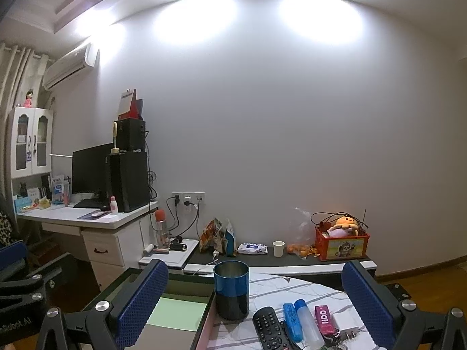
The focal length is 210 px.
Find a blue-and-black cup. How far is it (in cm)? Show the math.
Location: (231, 290)
Edges: (214, 290), (249, 290)
Apparent size = 249 − 214 = 35 px
Actual size ≈ 6.4 cm
Distance from the camera = focal length × actual size / apparent size = 210 × 6.4 / 35 = 38.4 cm
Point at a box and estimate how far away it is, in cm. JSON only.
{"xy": [162, 336], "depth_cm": 30.1}
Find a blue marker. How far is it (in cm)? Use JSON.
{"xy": [292, 322], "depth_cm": 34.4}
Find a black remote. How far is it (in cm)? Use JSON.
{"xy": [273, 337], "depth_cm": 30.3}
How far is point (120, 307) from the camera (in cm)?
6.3
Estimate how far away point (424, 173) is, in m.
1.32
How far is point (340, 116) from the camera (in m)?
1.28
